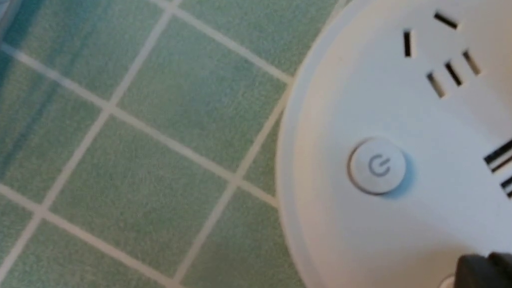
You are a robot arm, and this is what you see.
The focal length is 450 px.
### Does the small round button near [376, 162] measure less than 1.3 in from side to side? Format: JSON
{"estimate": true}

